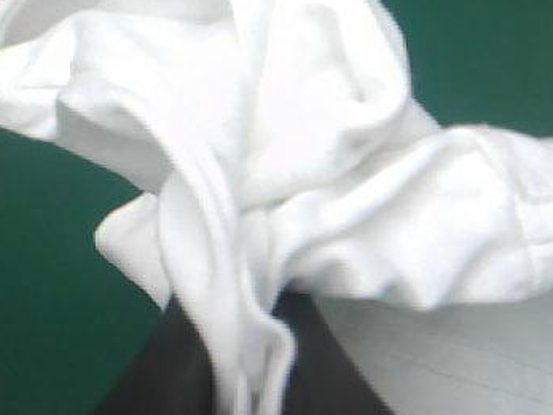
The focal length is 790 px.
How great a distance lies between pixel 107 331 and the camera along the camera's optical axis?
49.4 cm

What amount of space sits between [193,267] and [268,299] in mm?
11

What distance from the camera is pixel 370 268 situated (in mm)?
107

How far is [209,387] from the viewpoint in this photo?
0.307ft

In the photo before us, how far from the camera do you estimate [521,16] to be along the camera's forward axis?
381 mm

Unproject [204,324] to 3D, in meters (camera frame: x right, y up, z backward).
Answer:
(-0.009, -0.015, -0.102)

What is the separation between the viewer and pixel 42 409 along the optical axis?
0.505 metres

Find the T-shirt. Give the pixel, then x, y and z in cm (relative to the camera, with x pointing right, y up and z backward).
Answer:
(251, 155), at (-0.4, 0.7, -11.0)

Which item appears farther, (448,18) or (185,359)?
(448,18)

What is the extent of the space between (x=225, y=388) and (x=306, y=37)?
51 millimetres

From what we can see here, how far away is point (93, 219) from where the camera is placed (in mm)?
543

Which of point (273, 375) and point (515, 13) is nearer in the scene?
point (273, 375)

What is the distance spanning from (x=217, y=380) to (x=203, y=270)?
1.3cm

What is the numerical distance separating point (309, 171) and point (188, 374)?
0.032 m

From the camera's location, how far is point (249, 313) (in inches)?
3.78

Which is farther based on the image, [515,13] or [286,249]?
[515,13]

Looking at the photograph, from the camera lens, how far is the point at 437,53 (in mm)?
403

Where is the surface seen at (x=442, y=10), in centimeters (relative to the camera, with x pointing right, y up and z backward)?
(8.7, 10.3, -41.1)
